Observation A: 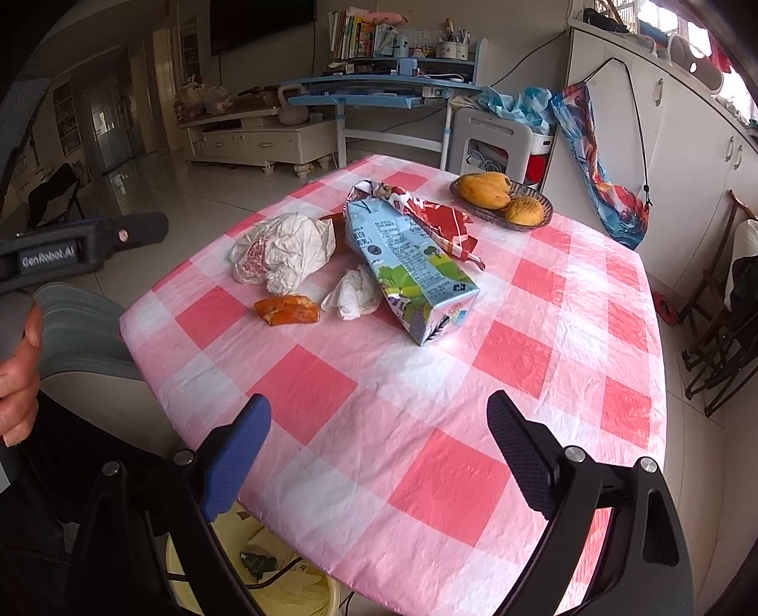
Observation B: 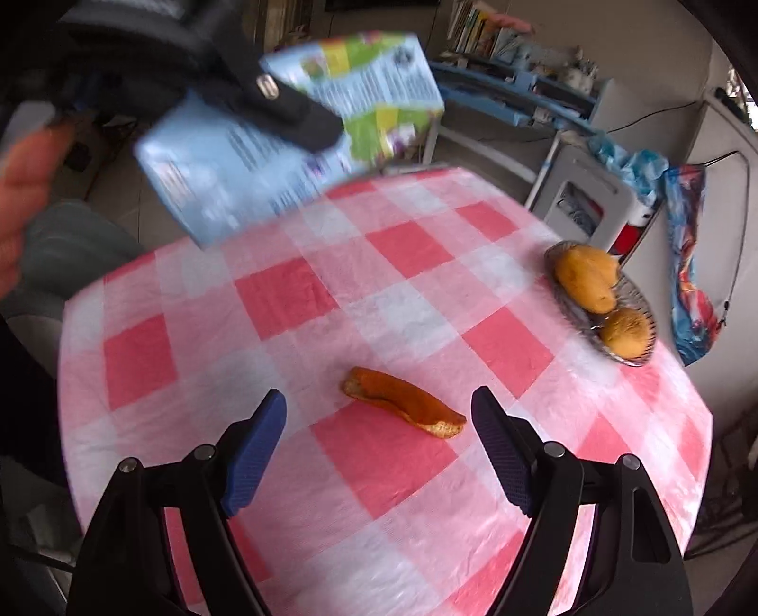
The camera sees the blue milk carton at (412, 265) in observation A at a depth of 214 millimetres.
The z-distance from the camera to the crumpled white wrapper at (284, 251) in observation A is 223 millimetres.
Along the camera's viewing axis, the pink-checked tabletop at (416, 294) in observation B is 194 millimetres out.
